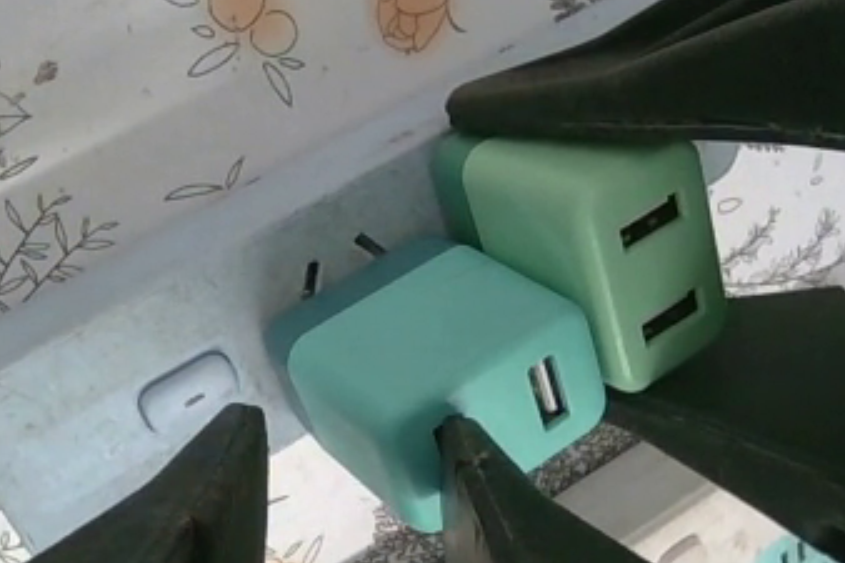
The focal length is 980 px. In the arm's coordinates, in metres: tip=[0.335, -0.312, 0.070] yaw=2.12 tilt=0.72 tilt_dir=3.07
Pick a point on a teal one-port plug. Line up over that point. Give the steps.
Teal one-port plug: pixel (426, 361)
Going straight down, the gripper lands at: (342, 425)
Offset right in the image ≈ 0.014 m
Offset up in the image ≈ 0.009 m
Image right, in the arm's axes = (cos(yaw), sin(yaw)) = (cos(2.12), sin(2.12)) = (-0.522, 0.853)
Image up, in the arm's axes = (-sin(yaw), cos(yaw)) = (-0.853, -0.522)
Move = offset right * image right + offset up * image up = 0.014 * (-0.522, 0.853) + 0.009 * (-0.853, -0.522) = (-0.015, 0.007) m
Goal = tip + move = (0.335, -0.312) + (-0.015, 0.007) = (0.320, -0.305) m
Length of the move = sqrt((-0.015)^2 + 0.007^2) = 0.017 m
Lined up before moving (within 0.02 m)? 0.017 < 0.02, so yes
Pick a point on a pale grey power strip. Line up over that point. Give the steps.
Pale grey power strip: pixel (88, 409)
Going straight down, the gripper lands at: (342, 425)
Offset right in the image ≈ -0.032 m
Offset up in the image ≈ -0.004 m
Image right, in the arm's axes = (cos(yaw), sin(yaw)) = (cos(2.12), sin(2.12)) = (-0.522, 0.853)
Image up, in the arm's axes = (-sin(yaw), cos(yaw)) = (-0.853, -0.522)
Move = offset right * image right + offset up * image up = -0.032 * (-0.522, 0.853) + (-0.004) * (-0.853, -0.522) = (0.020, -0.025) m
Goal = tip + move = (0.335, -0.312) + (0.020, -0.025) = (0.355, -0.337) m
Length of the move = sqrt(0.020^2 + (-0.025)^2) = 0.032 m
Lined up before moving (within 0.02 m)? 0.032 >= 0.02, so no
